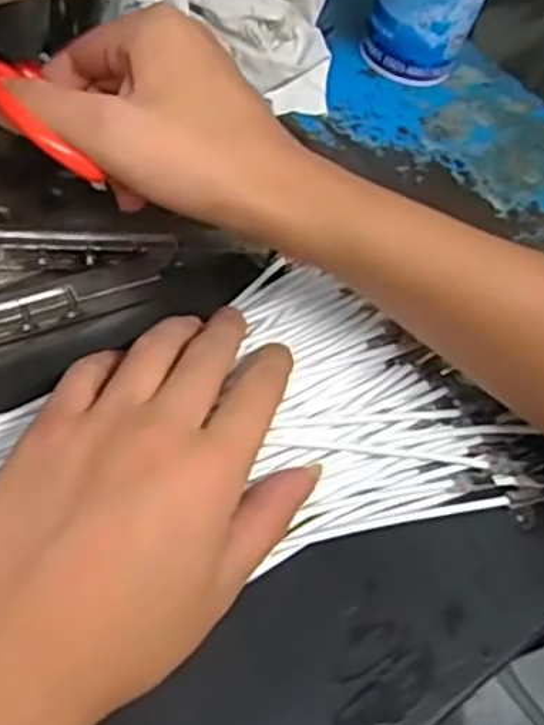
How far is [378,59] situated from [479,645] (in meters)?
0.373

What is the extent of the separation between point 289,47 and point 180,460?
310 millimetres

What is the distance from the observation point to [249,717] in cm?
32.6

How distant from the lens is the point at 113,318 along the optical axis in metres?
0.408

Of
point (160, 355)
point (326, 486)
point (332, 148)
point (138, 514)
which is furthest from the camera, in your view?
point (332, 148)

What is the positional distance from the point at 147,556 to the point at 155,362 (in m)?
0.083

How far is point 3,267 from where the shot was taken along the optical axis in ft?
1.331

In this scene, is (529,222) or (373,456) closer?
(373,456)

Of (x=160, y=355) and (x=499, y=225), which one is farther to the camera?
(x=499, y=225)

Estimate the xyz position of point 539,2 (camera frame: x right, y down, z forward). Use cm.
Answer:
(45.9, -62.2, 146.5)

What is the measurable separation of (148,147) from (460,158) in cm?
27.7

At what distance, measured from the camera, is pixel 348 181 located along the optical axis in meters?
0.340

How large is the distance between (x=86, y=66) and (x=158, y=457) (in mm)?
175

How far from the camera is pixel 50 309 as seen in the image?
1.263ft

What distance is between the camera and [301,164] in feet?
1.093

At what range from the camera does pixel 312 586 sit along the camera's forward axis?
35.6cm

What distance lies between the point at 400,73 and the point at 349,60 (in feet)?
0.115

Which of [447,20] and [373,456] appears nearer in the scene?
[373,456]

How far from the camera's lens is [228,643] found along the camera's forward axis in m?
0.332

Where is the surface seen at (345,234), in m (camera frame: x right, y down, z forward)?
(0.028, -0.050, 0.330)

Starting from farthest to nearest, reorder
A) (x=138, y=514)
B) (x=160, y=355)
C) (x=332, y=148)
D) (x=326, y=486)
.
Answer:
(x=332, y=148) → (x=326, y=486) → (x=160, y=355) → (x=138, y=514)

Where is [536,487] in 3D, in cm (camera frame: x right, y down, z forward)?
(11.8, 5.5, 40.7)

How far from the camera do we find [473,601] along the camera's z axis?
0.374 metres
